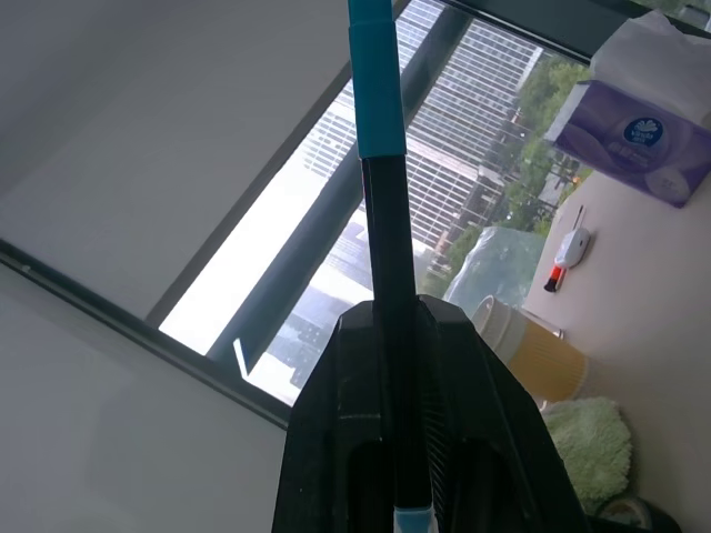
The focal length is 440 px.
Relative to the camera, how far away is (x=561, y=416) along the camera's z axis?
1.140 ft

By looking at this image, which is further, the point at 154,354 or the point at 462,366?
the point at 154,354

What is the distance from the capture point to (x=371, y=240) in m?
0.086

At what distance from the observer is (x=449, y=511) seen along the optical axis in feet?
0.214

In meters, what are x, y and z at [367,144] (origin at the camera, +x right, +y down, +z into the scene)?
(0.002, -0.025, 0.086)

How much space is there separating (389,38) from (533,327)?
36.6 centimetres

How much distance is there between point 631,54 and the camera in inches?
14.36

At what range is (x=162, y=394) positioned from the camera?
1.958ft

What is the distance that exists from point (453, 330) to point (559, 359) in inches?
13.94

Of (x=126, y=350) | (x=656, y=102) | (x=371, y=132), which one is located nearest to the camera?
(x=371, y=132)

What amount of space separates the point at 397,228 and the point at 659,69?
0.395 meters

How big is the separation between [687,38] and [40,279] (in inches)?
30.71

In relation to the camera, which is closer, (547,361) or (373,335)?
(373,335)

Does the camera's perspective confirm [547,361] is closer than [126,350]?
Yes

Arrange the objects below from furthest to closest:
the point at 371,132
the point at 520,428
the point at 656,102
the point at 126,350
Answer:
the point at 126,350 → the point at 656,102 → the point at 371,132 → the point at 520,428

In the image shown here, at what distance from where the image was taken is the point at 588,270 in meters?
0.497

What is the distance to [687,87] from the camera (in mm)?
343

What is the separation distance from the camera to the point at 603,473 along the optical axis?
274 mm

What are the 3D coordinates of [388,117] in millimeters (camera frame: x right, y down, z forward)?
(6, -30, 86)

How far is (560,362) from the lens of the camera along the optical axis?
38.8 centimetres

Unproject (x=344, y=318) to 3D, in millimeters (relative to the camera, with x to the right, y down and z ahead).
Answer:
(-2, 9, 86)

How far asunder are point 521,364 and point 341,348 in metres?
0.364

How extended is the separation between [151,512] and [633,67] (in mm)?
696
